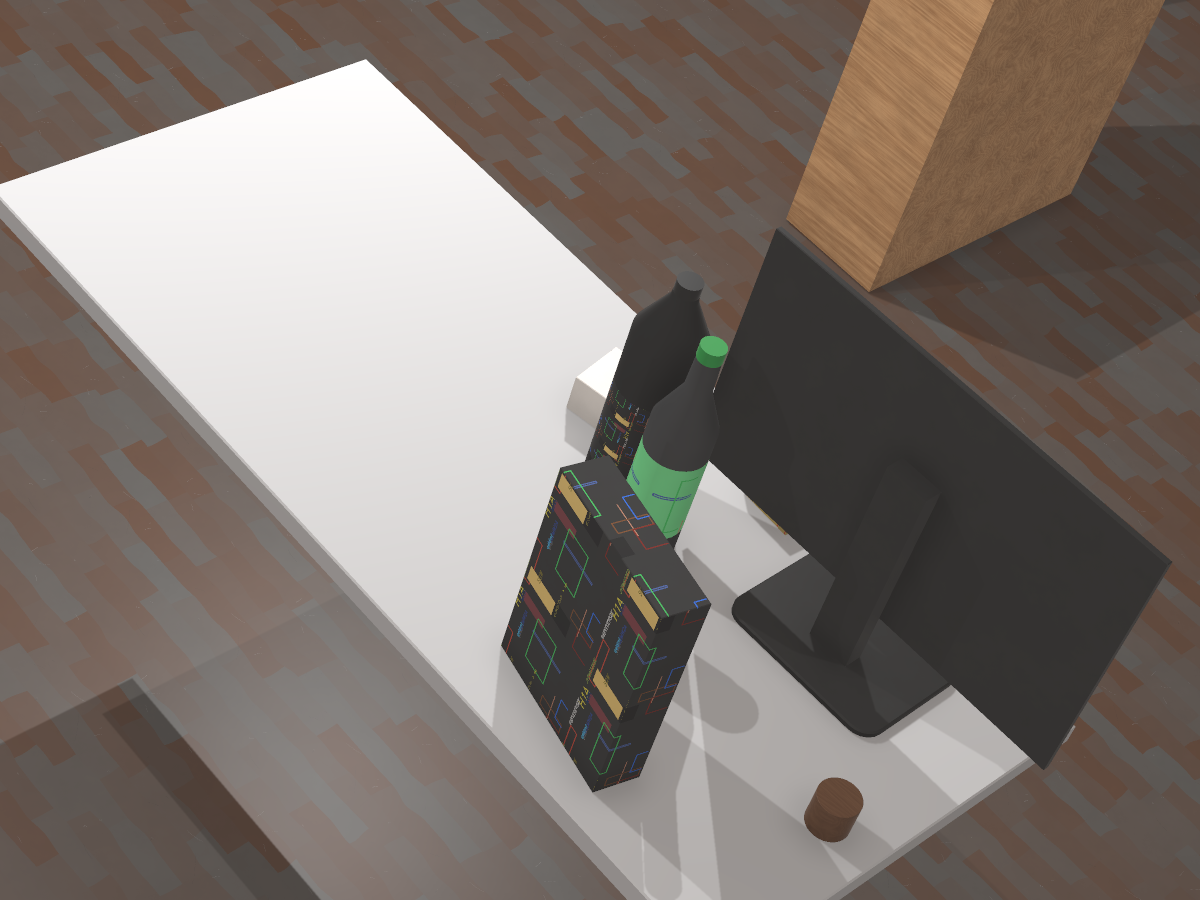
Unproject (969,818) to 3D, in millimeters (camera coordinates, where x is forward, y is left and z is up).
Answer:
(3651, -537, -535)

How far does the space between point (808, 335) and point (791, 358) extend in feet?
0.14

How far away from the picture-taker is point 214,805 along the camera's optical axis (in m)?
3.35

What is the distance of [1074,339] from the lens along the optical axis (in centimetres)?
447.0

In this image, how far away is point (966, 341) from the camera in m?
4.39

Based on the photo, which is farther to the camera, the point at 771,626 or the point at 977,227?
the point at 977,227

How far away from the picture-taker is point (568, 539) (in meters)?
2.47

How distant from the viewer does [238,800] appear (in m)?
3.37

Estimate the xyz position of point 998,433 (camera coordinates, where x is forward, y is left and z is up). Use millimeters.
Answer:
(2470, -392, 16)

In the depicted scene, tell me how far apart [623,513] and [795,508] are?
0.35m

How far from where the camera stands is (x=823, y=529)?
2.71 meters

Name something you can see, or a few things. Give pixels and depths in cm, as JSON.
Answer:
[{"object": "cylinder", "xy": [833, 809], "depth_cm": 254.3}, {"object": "bottle", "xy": [679, 443], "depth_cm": 264.5}]

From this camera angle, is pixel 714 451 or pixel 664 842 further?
pixel 714 451

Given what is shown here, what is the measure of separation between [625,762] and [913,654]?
0.41 metres

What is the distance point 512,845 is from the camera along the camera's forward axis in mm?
3425

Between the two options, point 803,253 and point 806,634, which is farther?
point 806,634

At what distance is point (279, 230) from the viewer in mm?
3009

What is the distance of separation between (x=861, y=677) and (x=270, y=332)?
2.562ft
